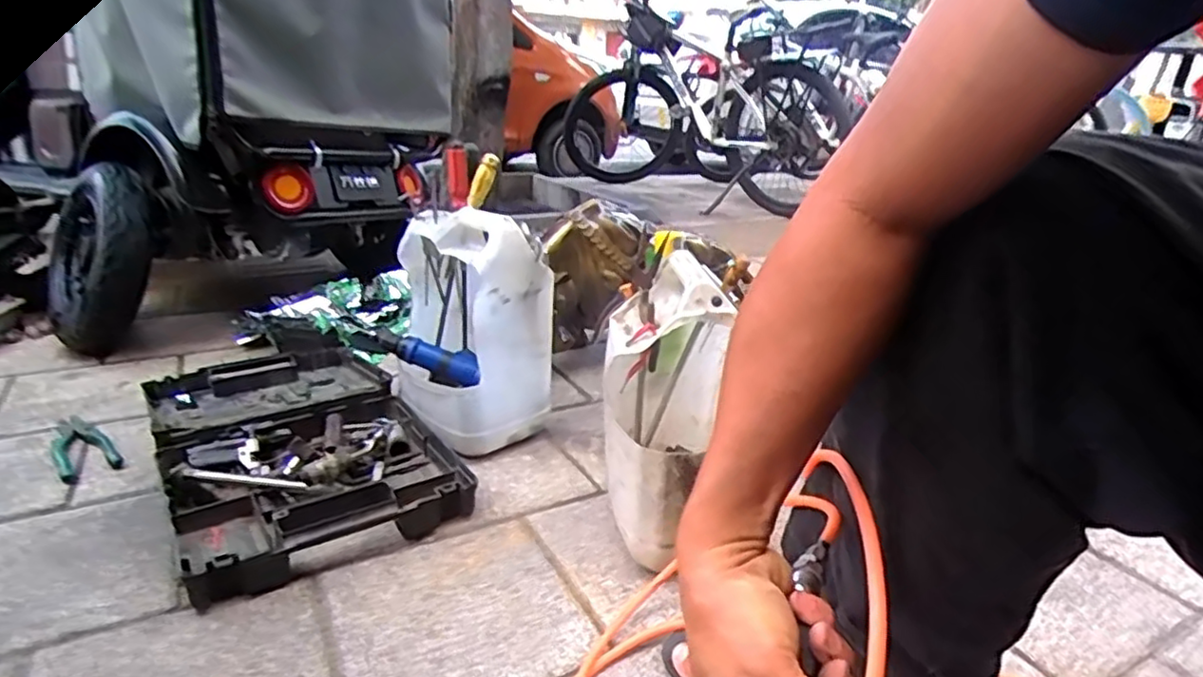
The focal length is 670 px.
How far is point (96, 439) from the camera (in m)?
0.916
